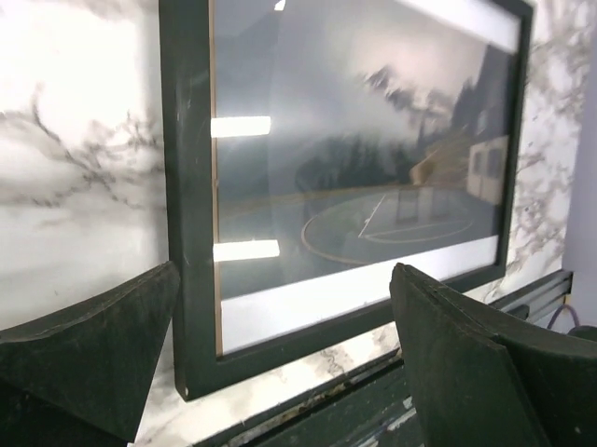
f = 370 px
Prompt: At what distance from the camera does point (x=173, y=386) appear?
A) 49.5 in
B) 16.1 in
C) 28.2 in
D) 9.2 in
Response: D) 9.2 in

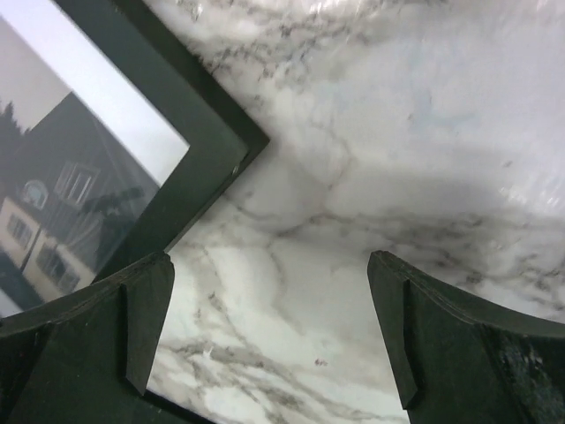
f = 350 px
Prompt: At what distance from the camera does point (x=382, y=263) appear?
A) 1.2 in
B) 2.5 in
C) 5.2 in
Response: C) 5.2 in

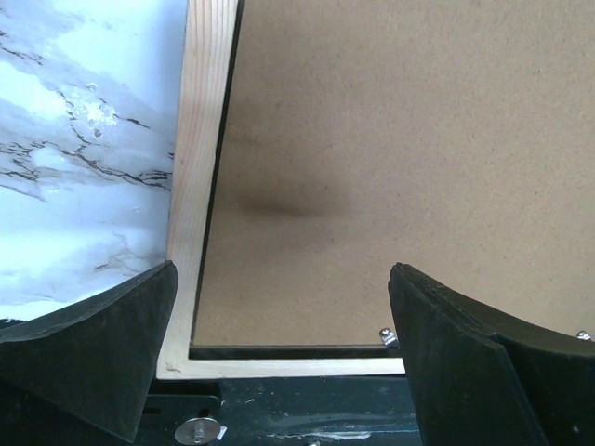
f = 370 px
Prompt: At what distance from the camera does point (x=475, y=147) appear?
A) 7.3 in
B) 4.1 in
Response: A) 7.3 in

